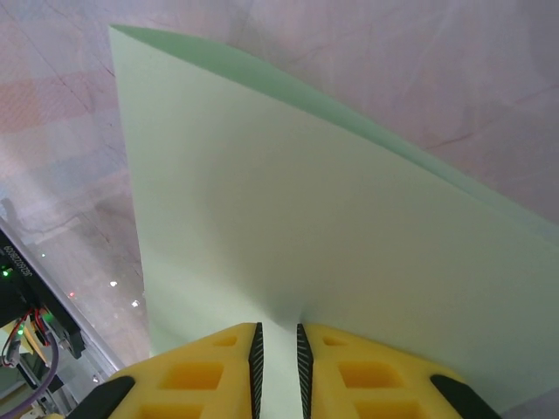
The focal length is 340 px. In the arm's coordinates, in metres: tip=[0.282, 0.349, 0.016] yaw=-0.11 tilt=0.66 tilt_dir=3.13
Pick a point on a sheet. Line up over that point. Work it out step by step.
Sheet: at (332, 226)
Going straight down, the gripper lands at: (285, 335)
Gap right in the picture ≈ 0.013 m
Gap up in the picture ≈ 0.041 m
Picture right, in the arm's axes = (cos(yaw), sin(yaw)) = (cos(-0.11), sin(-0.11)) = (0.994, -0.110)
Picture up, in the arm's axes = (-sin(yaw), cos(yaw)) = (0.110, 0.994)
Move = gap right × picture right + gap up × picture up = 0.013 × (0.994, -0.110) + 0.041 × (0.110, 0.994) = (0.017, 0.039) m
Goal = tip + move = (0.282, 0.349) + (0.017, 0.039) = (0.299, 0.388) m
Distance to move = √(0.017² + 0.039²) = 0.043 m
Already lined up (within 0.02 m)? 0.043 ≥ 0.02, so no
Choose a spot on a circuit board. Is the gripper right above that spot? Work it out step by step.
Circuit board: at (27, 323)
Going straight down, the gripper lands at: (285, 335)
Gap right in the picture ≈ -0.348 m
Gap up in the picture ≈ -0.214 m, ignoring height (the point only appears above the landing spot because of the viewpoint)
Picture right, in the arm's axes = (cos(yaw), sin(yaw)) = (cos(-0.11), sin(-0.11)) = (0.994, -0.110)
Picture up, in the arm's axes = (-sin(yaw), cos(yaw)) = (0.110, 0.994)
Move = gap right × picture right + gap up × picture up = -0.348 × (0.994, -0.110) + (-0.214) × (0.110, 0.994) = (-0.369, -0.174) m
Goal = tip + move = (0.282, 0.349) + (-0.369, -0.174) = (-0.087, 0.175) m
Distance to move = √((-0.369)² + (-0.174)²) = 0.408 m
Lined up (within 0.02 m)? 0.408 ≥ 0.02, so no
